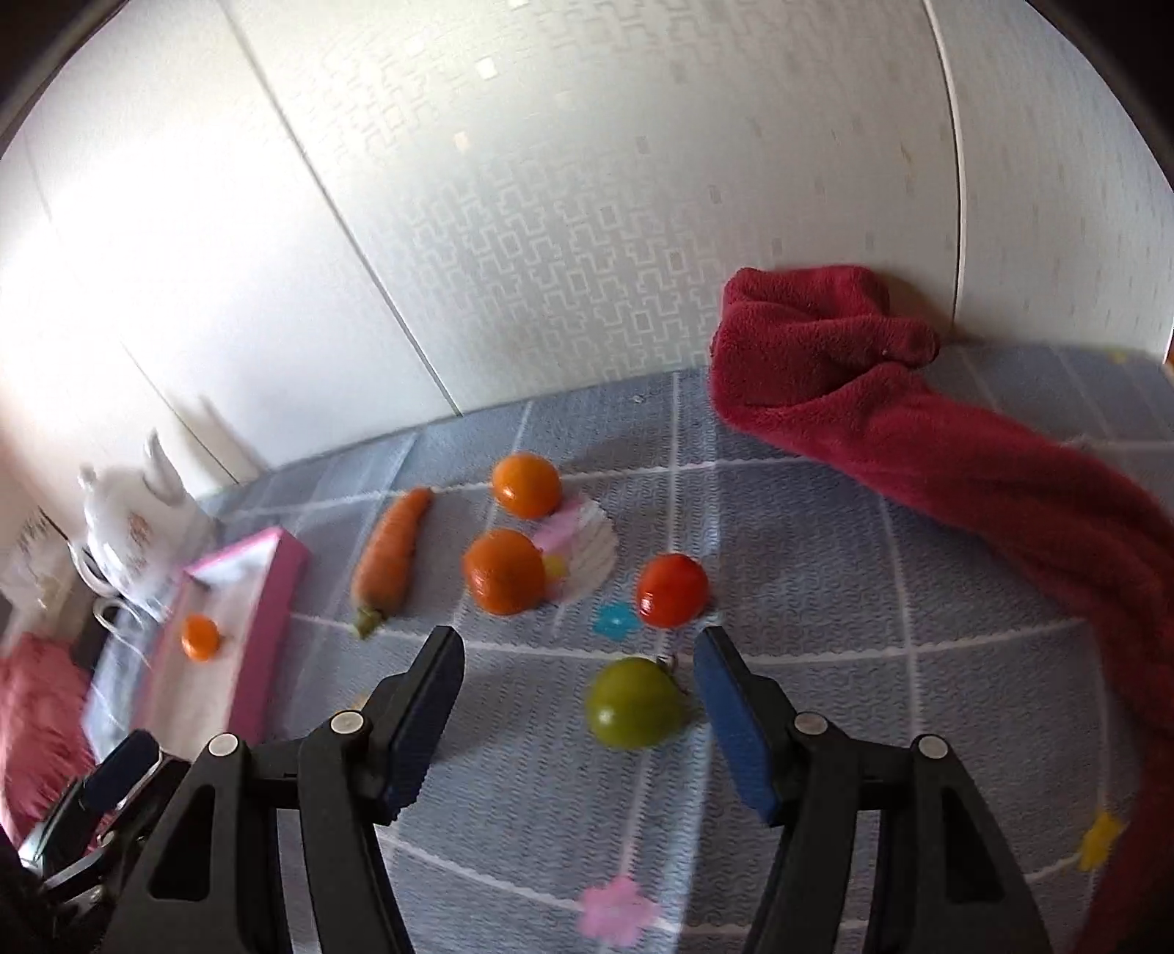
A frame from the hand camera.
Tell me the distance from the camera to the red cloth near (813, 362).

0.165 meters

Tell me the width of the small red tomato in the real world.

0.029 meters

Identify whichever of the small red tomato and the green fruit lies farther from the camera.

The small red tomato

